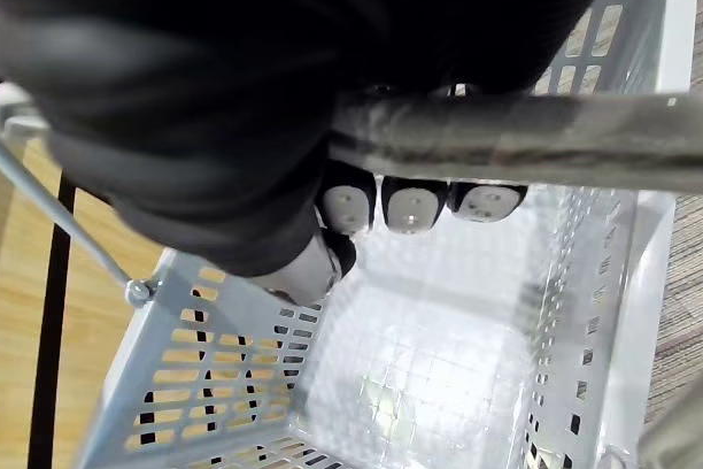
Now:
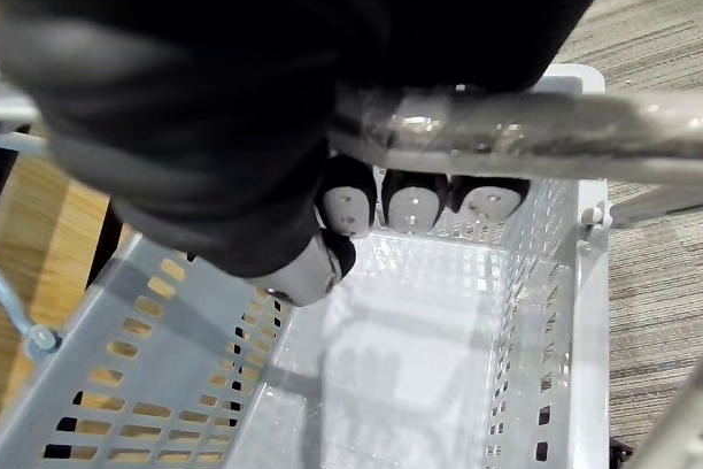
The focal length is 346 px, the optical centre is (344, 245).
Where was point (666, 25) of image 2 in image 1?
hidden
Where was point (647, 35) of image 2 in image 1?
hidden
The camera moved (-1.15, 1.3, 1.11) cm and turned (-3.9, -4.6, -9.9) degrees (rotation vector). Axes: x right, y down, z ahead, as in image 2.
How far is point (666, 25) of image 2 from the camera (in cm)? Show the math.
Same point in image 1: hidden, so can't triangulate
Depth by eye ≈ 82.0 cm
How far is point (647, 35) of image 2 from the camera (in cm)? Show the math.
Same point in image 1: hidden, so can't triangulate
Depth by eye ≈ 82.4 cm
